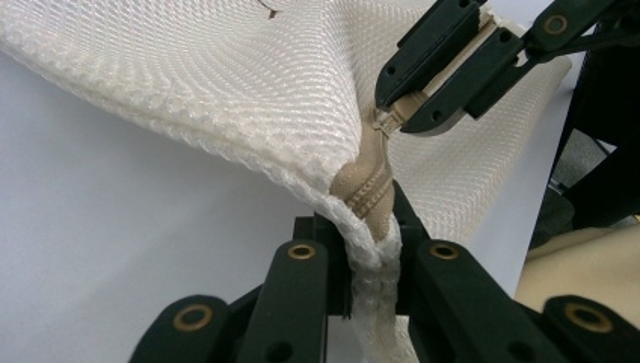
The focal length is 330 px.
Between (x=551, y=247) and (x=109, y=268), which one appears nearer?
(x=109, y=268)

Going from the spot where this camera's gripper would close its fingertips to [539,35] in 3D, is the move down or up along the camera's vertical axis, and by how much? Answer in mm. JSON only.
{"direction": "up", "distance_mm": 50}

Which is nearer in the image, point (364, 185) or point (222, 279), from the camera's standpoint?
point (364, 185)

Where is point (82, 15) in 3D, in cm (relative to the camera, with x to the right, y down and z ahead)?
(-10.0, -6.9, 13.6)

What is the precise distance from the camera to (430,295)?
61 mm

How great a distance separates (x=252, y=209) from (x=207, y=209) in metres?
0.019

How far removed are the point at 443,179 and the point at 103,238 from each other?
154 millimetres

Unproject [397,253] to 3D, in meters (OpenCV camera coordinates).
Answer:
(0.018, 0.016, 0.075)

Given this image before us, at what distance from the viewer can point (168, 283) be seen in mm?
120

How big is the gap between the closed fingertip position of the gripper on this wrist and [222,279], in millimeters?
57

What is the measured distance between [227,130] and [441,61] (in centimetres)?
7.9

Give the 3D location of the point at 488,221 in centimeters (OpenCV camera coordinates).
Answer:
(8.7, 2.1, 17.0)

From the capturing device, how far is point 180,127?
0.286ft

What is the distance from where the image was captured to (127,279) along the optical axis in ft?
0.384

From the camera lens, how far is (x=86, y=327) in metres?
0.107

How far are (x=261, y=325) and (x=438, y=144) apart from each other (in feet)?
0.519

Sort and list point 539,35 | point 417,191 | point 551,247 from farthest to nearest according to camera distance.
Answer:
point 551,247 > point 417,191 > point 539,35

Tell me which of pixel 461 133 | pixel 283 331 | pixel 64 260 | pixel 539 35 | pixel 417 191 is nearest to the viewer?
pixel 283 331

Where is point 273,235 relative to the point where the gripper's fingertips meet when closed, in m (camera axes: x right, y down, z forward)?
(-0.029, 0.015, 0.025)

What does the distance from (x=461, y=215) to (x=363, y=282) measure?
0.095m

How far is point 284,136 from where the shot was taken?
0.260 feet

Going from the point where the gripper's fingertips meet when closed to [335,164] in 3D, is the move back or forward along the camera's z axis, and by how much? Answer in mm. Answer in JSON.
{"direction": "back", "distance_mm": 38}

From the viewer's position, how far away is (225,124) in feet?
0.267

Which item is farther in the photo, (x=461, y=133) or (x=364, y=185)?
(x=461, y=133)

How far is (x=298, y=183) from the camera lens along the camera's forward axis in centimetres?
7.6

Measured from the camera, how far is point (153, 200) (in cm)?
13.3

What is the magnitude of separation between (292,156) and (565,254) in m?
0.215
